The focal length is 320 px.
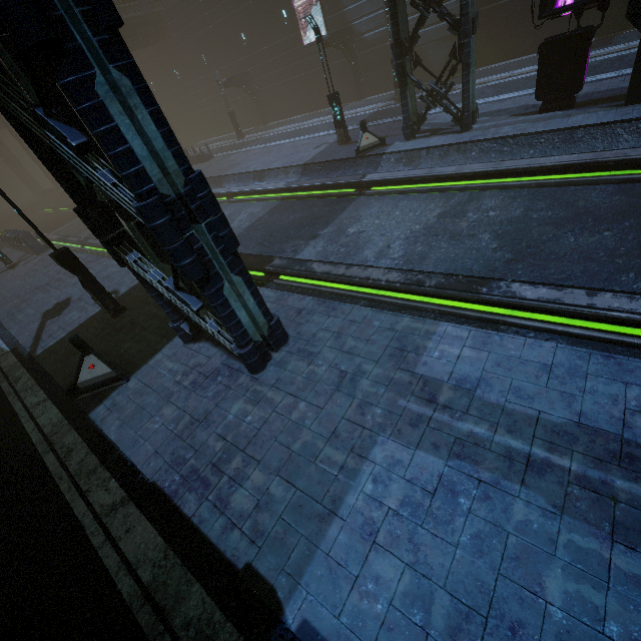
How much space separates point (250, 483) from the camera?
16.1 ft

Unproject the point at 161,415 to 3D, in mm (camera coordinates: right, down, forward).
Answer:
(-3264, 1946, 6590)

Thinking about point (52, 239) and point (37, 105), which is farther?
point (52, 239)

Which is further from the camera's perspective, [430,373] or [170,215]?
[430,373]

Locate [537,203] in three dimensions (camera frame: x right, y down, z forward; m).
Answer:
(6.74, -3.63, 9.96)

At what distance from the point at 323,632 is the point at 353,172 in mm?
16697

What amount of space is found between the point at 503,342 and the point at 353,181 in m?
11.4

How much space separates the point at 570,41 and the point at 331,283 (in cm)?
1157

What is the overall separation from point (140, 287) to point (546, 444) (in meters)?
12.7

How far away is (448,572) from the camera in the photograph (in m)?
3.45

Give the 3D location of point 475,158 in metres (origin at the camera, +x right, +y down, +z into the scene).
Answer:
(6.11, -6.39, 12.66)

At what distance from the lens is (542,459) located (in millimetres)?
3949

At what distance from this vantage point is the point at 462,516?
3.78 meters

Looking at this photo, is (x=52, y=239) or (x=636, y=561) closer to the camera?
(x=636, y=561)

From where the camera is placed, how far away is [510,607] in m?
3.12

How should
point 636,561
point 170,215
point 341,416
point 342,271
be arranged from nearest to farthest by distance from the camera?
point 636,561, point 170,215, point 341,416, point 342,271

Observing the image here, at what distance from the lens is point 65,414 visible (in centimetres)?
762

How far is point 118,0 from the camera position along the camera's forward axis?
99.9 ft

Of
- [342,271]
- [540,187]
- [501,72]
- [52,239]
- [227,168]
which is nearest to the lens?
[342,271]

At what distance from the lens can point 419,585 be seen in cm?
344

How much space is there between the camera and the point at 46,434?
23.9ft

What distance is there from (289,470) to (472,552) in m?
2.53

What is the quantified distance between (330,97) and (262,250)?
9.71 meters
